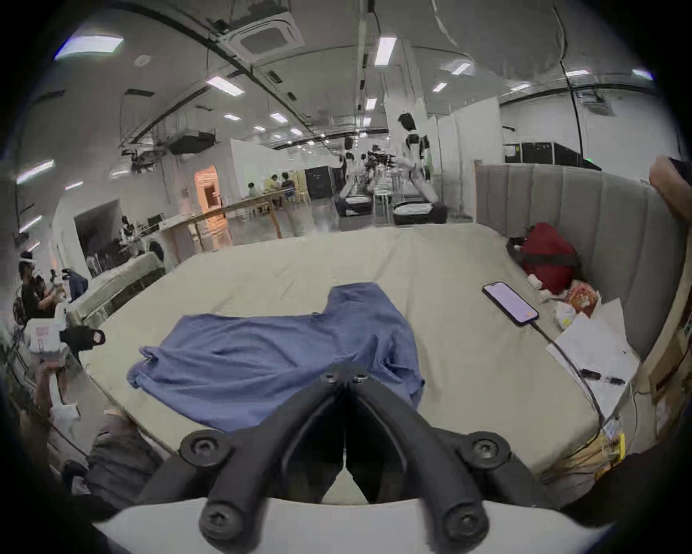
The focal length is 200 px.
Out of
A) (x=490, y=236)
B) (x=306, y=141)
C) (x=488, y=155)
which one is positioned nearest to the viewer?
(x=490, y=236)

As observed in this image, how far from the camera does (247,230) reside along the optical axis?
4.938 m

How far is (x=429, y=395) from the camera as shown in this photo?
0.840 ft

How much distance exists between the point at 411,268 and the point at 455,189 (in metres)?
3.257

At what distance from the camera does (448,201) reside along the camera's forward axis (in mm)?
3356

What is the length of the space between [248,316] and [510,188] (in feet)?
3.550

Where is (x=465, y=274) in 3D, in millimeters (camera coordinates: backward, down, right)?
(-546, -9, 359)

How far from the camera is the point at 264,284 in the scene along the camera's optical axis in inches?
26.18

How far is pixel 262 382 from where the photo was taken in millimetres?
302

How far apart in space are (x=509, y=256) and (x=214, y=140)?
849.6cm

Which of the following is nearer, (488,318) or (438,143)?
(488,318)

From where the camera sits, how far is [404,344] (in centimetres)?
33.1

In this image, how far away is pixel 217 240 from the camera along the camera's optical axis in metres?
4.545

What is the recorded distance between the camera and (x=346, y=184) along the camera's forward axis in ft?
12.056

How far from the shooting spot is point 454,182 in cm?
296.8

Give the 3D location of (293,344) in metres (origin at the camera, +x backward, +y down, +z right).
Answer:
(-0.386, 0.135, -0.105)

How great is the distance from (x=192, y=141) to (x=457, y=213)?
305.67 inches

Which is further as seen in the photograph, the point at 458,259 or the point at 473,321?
the point at 458,259

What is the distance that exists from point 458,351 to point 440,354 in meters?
0.035

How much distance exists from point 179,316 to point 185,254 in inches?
100.17

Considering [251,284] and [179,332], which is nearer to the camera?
[179,332]

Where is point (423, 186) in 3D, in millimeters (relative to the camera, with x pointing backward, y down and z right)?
(-2301, -1147, 980)

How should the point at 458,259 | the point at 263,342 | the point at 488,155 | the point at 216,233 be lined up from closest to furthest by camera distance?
the point at 263,342, the point at 458,259, the point at 488,155, the point at 216,233
